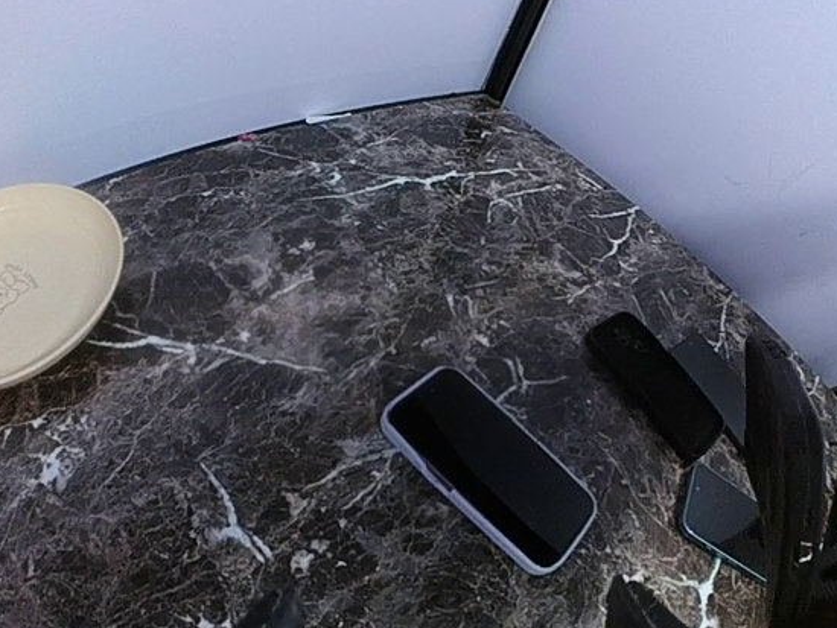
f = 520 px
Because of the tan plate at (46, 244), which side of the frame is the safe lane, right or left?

Right.

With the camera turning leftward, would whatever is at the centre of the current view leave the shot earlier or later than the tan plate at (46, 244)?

Earlier.

